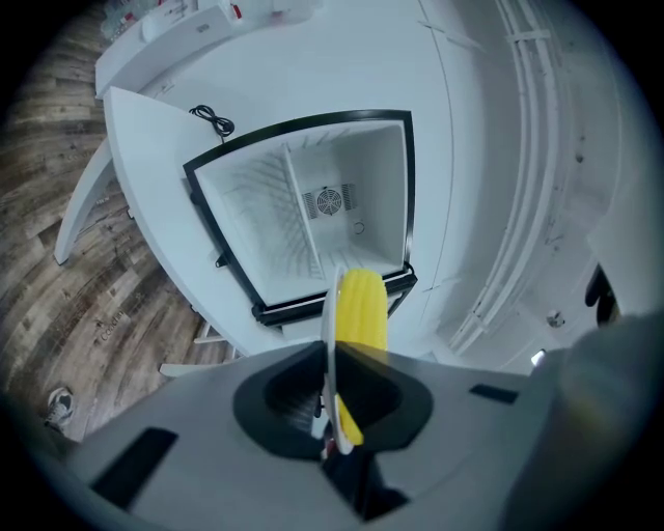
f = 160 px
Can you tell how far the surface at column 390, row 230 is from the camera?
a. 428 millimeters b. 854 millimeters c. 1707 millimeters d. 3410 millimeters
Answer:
a
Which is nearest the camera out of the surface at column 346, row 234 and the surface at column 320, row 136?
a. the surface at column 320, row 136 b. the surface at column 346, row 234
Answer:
a
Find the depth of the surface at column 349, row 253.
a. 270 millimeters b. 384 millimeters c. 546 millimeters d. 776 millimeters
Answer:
c
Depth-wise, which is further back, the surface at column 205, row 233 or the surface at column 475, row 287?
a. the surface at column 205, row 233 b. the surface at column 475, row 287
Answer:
b
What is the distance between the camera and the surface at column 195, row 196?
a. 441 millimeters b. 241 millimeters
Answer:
b
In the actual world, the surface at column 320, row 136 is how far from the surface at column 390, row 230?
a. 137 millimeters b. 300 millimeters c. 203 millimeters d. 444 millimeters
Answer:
b
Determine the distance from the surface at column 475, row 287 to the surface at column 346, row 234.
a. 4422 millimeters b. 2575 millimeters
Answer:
b
